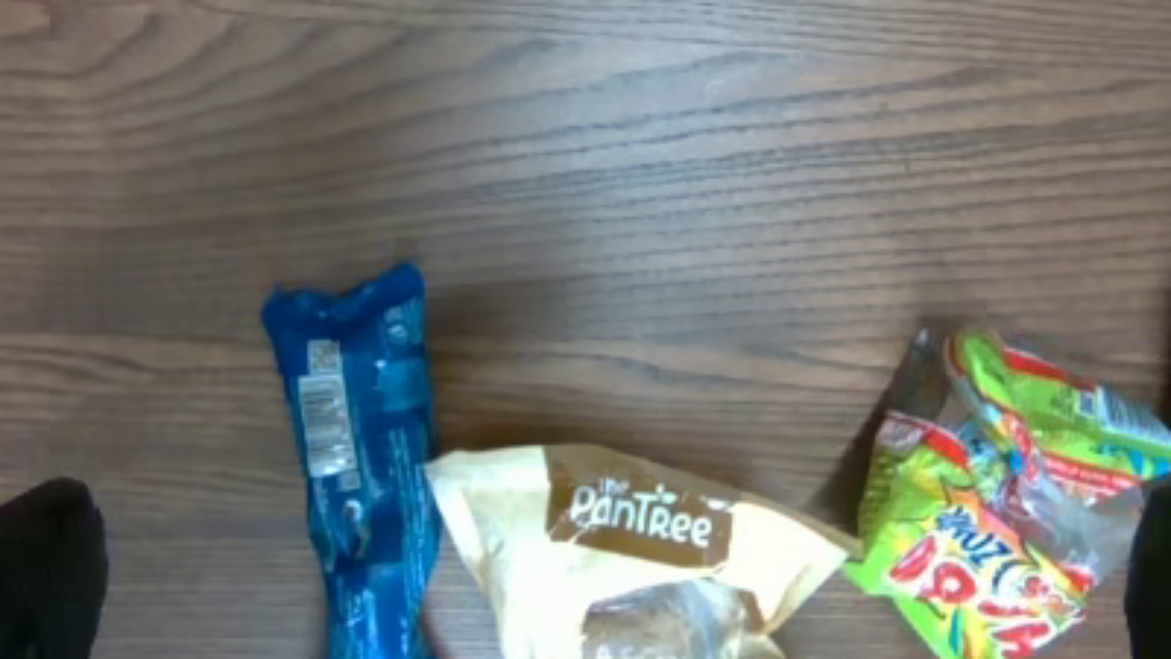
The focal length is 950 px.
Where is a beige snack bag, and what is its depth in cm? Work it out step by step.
Location: (642, 566)
Opposite edges: (481, 584), (821, 584)
Size in pixels = 821 - 481 = 340 px
Actual size ≈ 12.6 cm
Depth = focal length * actual size / size in pixels = 950 * 12.6 / 340 = 35.2 cm
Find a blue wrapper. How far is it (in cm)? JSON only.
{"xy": [349, 335], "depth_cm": 34.8}
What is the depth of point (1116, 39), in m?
0.404
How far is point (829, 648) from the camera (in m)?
0.406
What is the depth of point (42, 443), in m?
0.360
